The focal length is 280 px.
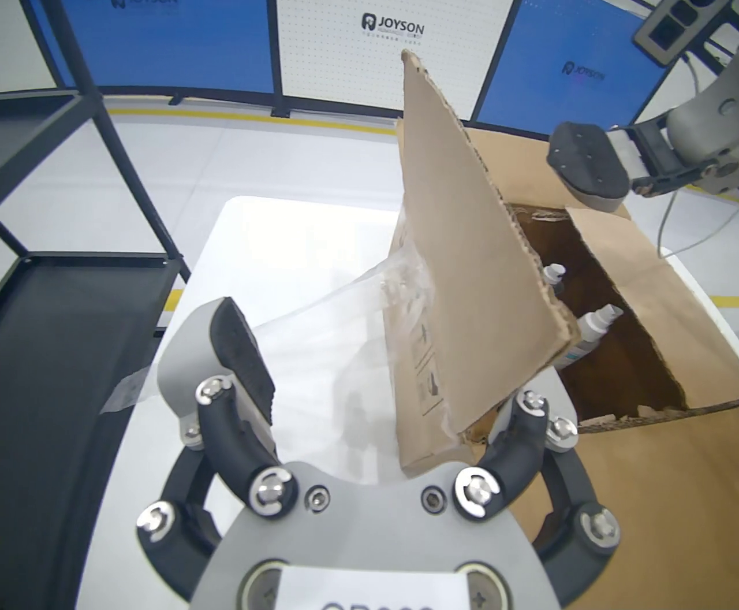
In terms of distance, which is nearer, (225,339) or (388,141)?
(225,339)

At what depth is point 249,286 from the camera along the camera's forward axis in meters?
0.384

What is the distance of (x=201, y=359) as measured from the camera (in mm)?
78

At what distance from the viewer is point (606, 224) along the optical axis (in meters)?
0.303

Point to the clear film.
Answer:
[335,335]

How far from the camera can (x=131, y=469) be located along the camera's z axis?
0.244 m

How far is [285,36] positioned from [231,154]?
0.854m

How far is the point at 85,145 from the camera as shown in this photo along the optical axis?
1.518m

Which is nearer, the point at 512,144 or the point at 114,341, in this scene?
the point at 512,144

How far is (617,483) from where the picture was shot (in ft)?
0.472

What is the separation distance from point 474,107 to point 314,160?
52.33 inches

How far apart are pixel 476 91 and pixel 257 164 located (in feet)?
5.437

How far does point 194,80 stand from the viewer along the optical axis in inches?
72.50

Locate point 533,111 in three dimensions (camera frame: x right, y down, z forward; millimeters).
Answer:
(1249, -1533, 2089)

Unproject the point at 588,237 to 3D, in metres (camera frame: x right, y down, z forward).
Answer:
(0.223, -0.071, 0.280)

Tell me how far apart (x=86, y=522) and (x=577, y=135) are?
71.2 cm

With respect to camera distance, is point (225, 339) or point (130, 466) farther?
point (130, 466)

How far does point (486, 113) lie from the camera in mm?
2095
